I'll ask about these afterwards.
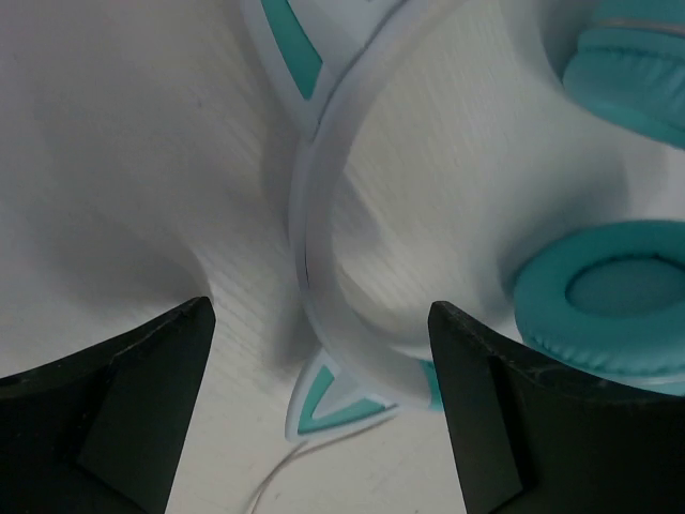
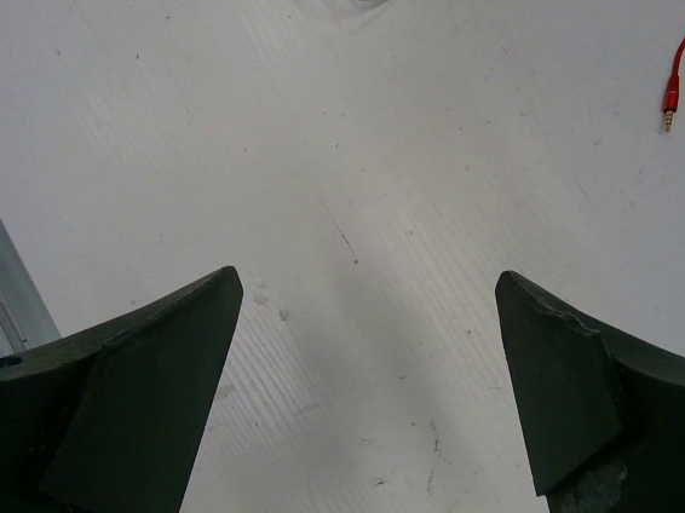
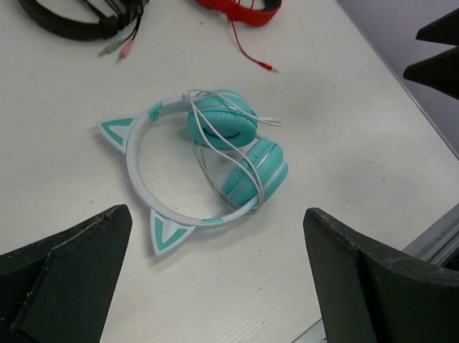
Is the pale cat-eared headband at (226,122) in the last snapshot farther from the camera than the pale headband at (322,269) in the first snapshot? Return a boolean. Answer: true
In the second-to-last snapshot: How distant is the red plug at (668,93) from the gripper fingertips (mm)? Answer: 241
